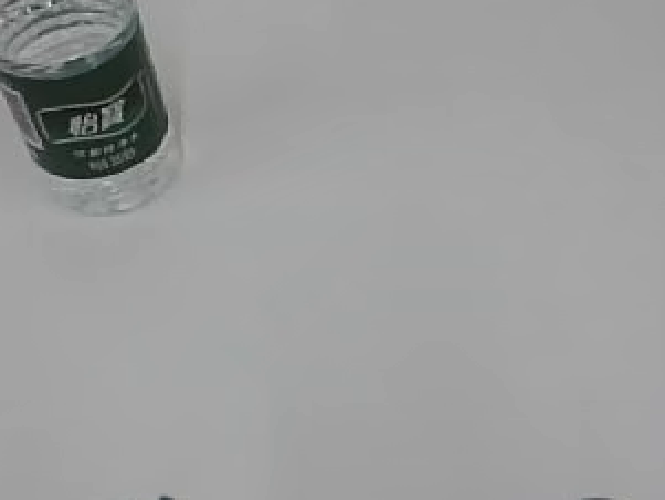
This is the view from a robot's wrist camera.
The distance between the lens and point <222, 222> is 460 mm.
In the comparison between point <568, 16> and point <118, 49>, the closer to the camera is point <118, 49>.
From the lens, point <270, 138> is about 493 mm away.
